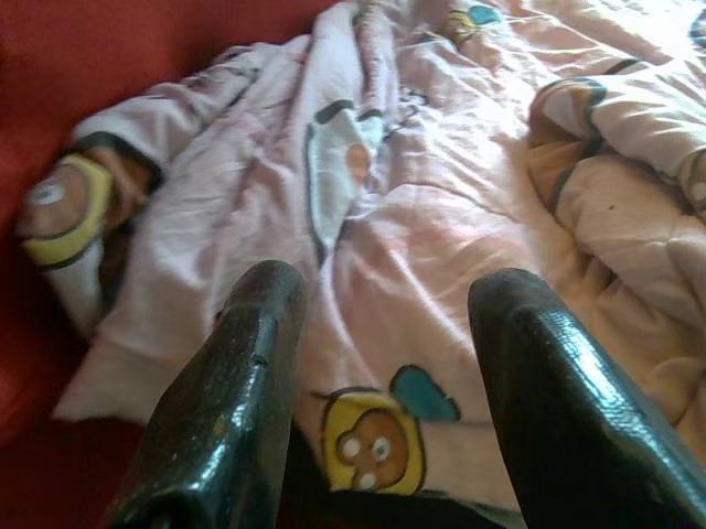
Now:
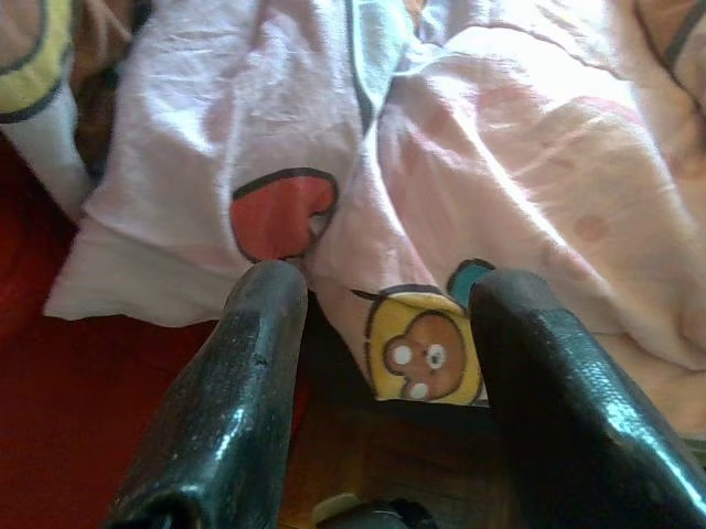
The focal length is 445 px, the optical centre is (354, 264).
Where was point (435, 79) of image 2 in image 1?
[375, 224]
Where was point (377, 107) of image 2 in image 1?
[330, 247]
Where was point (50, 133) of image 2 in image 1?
[79, 274]
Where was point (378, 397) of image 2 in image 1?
[332, 488]
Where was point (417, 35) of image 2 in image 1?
[366, 188]
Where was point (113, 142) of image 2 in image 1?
[126, 280]
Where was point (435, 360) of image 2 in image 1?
[380, 452]
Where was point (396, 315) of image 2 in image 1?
[346, 413]
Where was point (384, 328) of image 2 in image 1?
[336, 425]
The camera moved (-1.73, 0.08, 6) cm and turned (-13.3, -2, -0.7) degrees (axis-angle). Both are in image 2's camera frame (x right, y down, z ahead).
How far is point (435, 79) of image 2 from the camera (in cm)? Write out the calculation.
In image 1: (375, 224)
Lens distortion: small
Corrected for the turn = (375, 224) rotated by (13.3, 2, 0.7) degrees = (393, 116)
Shift in x = 393 - 435 = -42 px
Pixels from centre = 393 - 354 = 39 px
Depth = (focal length * move right - pixels from centre * move ahead) / shift = (445 * (-1.73) - 39 * 6) / (-42) = (-769.85 - 234) / (-42) = -1003.85 / (-42) = 23.9 cm
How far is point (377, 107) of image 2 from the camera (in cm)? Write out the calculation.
In image 1: (330, 247)
Lens distortion: small
Corrected for the turn = (330, 247) rotated by (13.3, 2, 0.7) degrees = (346, 141)
Shift in y = 141 - 107 = 34 px
Pixels from centre = 141 - 264 = -123 px
Depth = (focal length * move down - pixels from centre * move ahead) / shift = (445 * 0.08 - (-123) * 6) / 34 = (35.6 - (-738)) / 34 = 773.6 / 34 = 22.8 cm
